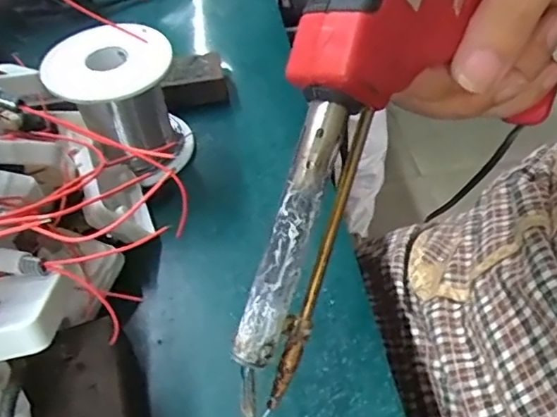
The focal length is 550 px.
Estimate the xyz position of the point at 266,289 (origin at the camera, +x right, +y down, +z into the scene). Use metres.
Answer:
(-0.004, 0.024, 0.165)

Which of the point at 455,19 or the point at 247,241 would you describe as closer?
the point at 455,19

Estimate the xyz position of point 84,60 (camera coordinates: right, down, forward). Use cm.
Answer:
(-9.9, -7.6, 28.1)

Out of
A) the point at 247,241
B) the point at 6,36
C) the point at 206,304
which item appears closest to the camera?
the point at 206,304

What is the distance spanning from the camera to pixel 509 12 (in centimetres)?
18.3

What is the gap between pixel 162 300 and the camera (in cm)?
26.0

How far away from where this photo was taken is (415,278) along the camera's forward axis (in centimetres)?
36.7

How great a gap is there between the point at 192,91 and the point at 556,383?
0.837 feet

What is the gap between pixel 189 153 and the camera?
0.32 m

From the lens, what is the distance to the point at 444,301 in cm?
33.2

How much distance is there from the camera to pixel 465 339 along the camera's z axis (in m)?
0.31

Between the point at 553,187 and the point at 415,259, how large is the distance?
10.7cm

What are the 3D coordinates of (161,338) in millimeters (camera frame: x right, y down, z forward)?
(-53, 59, 247)

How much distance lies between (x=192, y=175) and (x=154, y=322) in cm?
9.1

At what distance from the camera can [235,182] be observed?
308 millimetres

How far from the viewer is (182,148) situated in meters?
0.32

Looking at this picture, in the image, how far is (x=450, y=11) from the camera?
184mm

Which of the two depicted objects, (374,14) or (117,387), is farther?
(117,387)

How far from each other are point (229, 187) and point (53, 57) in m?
0.11

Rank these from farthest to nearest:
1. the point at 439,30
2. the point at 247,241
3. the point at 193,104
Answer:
the point at 193,104, the point at 247,241, the point at 439,30

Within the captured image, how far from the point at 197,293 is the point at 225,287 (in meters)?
0.01

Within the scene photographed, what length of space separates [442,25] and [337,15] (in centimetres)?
4.5

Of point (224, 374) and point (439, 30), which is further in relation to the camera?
point (224, 374)
